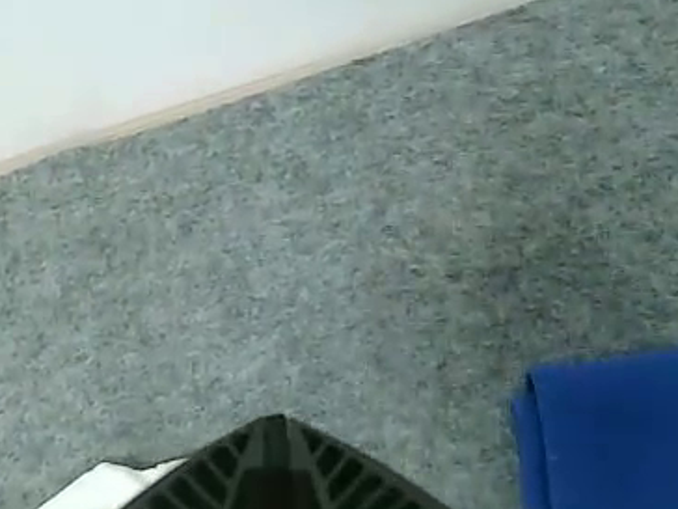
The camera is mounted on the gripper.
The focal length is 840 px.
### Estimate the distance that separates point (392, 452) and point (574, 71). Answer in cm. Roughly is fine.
Estimated: 17 centimetres.

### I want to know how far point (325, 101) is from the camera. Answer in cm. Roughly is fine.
Approximately 36 centimetres.

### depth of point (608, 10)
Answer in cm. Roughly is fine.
It's roughly 35 centimetres from the lens.

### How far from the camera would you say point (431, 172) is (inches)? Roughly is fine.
It's 13 inches away.

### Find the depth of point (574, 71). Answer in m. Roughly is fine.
0.34 metres.

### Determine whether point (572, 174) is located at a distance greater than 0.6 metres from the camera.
No.

